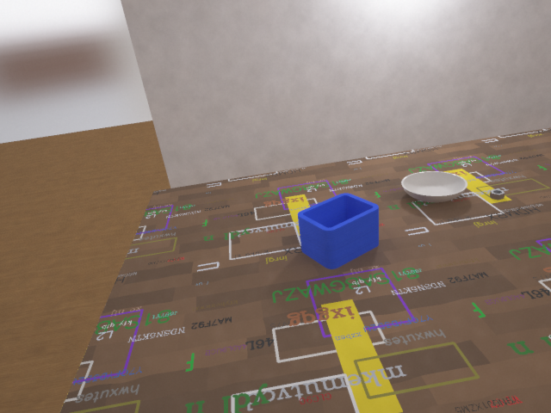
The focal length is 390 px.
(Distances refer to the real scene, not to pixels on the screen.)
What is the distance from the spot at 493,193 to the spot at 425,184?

11 cm

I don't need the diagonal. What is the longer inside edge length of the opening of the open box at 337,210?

9 cm

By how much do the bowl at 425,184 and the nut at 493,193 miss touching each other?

4 cm

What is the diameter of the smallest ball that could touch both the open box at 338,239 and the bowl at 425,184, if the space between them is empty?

12 cm

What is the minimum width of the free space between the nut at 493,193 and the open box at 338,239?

23 cm

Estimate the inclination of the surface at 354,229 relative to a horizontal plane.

90 degrees

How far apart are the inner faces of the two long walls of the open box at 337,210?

6 cm

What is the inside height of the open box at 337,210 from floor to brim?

5 cm

